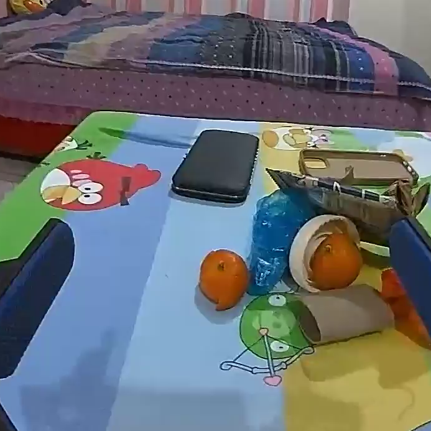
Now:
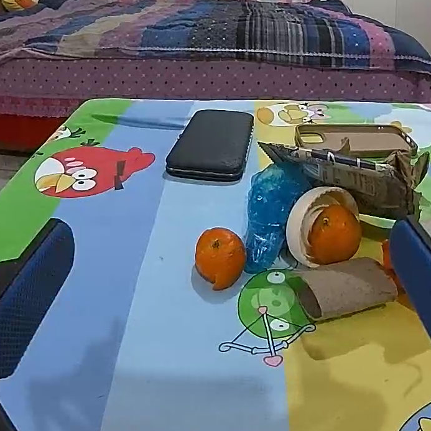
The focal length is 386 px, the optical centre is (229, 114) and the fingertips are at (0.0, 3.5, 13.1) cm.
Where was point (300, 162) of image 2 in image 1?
[306, 189]
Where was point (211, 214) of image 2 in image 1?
[216, 235]
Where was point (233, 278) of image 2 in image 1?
[236, 300]
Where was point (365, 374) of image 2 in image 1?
[360, 396]
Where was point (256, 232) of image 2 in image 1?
[260, 256]
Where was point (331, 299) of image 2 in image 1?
[330, 324]
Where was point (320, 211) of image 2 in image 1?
[323, 238]
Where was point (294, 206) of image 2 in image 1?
[298, 232]
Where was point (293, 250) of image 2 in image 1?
[295, 275]
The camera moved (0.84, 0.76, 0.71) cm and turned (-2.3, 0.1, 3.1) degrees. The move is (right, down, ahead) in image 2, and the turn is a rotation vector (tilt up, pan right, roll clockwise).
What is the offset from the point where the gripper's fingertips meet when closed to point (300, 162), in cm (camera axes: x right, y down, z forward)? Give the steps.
Same point in image 1: (306, 189)
Lens distortion: small
Without the rotation = (306, 189) rotated by (2.3, -0.1, -3.1) degrees = (308, 169)
Disparity in x = 308 - 300 = 8 px, too small to triangulate
Estimated depth ≈ 27.7 cm
Right of the camera = (x - centre x) * depth / focal length = (300 - 229) * 27.7 / 386 = 5.1 cm
Down from the camera = (y - centre y) * depth / focal length = (162 - 114) * 27.7 / 386 = 3.4 cm
Offset = (right, down, depth) - fingertips = (5.1, 3.4, 27.7) - (0.0, 3.5, 13.1) = (5.1, -0.1, 14.6) cm
Between the fingers? no
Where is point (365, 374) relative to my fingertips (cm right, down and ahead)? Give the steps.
Same point in image 1: (360, 396)
Lens distortion: too large to triangulate
Estimated depth ≈ 17.1 cm
Right of the camera ≈ 7.7 cm
Down from the camera ≈ 14.7 cm
Offset = (right, down, depth) - fingertips = (7.7, 14.7, 17.1) - (0.0, 3.5, 13.1) = (7.7, 11.2, 4.0) cm
Between the fingers? no
